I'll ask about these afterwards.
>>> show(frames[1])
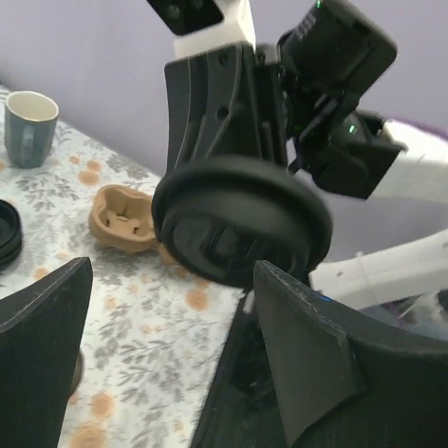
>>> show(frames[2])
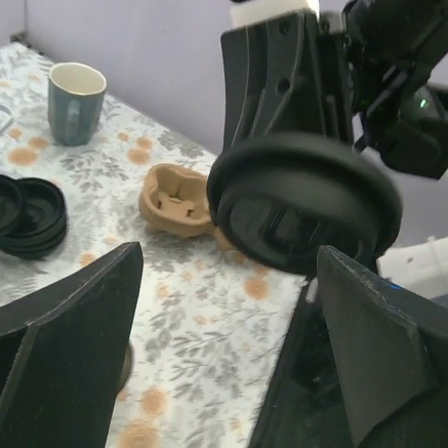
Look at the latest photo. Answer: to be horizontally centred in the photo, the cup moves right.
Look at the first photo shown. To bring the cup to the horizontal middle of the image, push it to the right.
